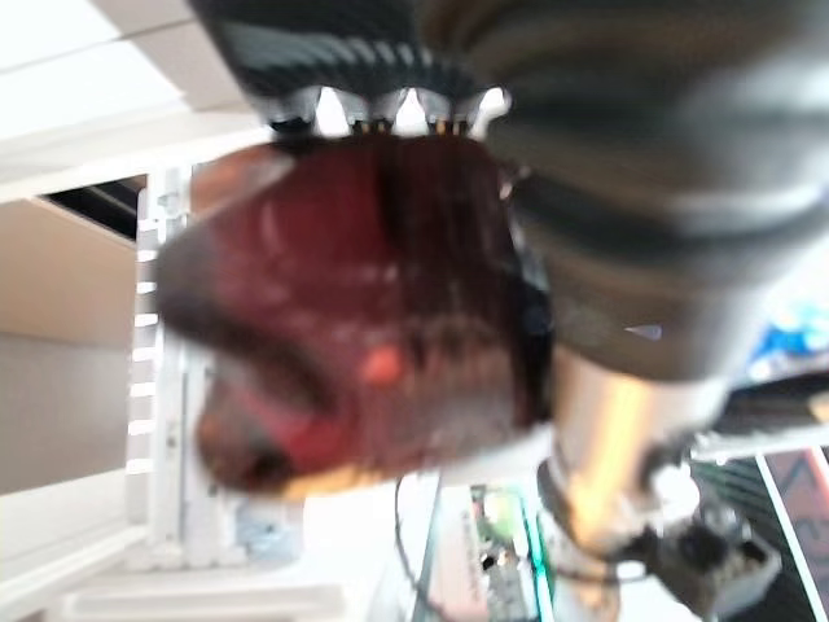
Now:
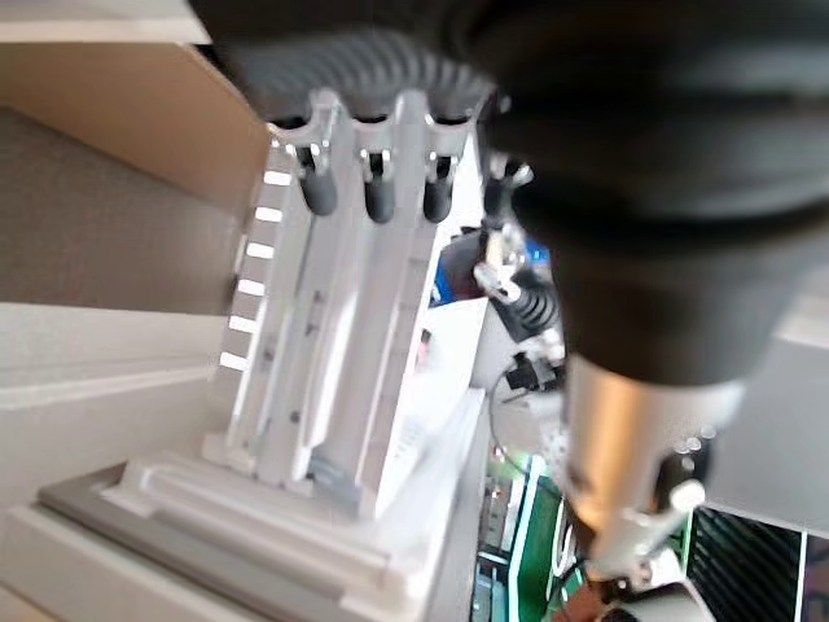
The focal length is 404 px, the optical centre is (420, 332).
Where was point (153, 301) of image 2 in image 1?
[55, 469]
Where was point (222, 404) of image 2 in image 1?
[136, 509]
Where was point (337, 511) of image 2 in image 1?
[274, 563]
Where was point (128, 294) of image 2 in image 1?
[25, 469]
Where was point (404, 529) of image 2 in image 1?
[342, 553]
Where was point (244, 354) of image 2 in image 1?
[147, 454]
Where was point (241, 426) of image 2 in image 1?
[160, 521]
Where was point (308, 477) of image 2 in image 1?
[241, 545]
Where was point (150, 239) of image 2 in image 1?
[39, 403]
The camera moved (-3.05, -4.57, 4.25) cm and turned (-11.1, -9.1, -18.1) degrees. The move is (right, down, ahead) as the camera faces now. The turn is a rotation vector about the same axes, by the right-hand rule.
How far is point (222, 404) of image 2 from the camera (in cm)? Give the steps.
Same point in image 1: (136, 509)
Lens distortion: small
Corrected for the turn = (136, 509) rotated by (11.1, 9.1, 18.1) degrees = (208, 338)
Disparity in y = 338 - 404 = -66 px
Pixels from centre = 338 - 332 = 6 px
Depth = (focal length · move down - pixels from centre · move ahead) / disparity = (404 · (-4.57) - 6 · 4.25) / (-66) = (-1846.28 - 25.5) / (-66) = -1871.78 / (-66) = 28.4 cm
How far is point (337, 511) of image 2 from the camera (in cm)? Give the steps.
Same point in image 1: (274, 563)
Lens distortion: small
Corrected for the turn = (274, 563) rotated by (11.1, 9.1, 18.1) degrees = (306, 422)
Disparity in y = 422 - 511 = -89 px
Pixels from centre = 422 - 332 = 90 px
Depth = (focal length · move down - pixels from centre · move ahead) / disparity = (404 · (-4.57) - 90 · 4.25) / (-89) = (-1846.28 - 382.5) / (-89) = -2228.78 / (-89) = 25.0 cm
